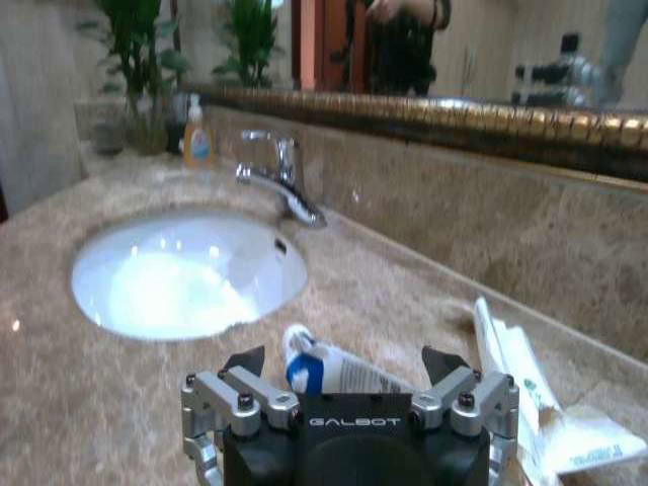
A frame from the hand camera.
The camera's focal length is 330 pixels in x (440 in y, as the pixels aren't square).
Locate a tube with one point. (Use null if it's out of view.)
(x=334, y=371)
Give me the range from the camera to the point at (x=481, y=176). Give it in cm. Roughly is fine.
That's 42cm.
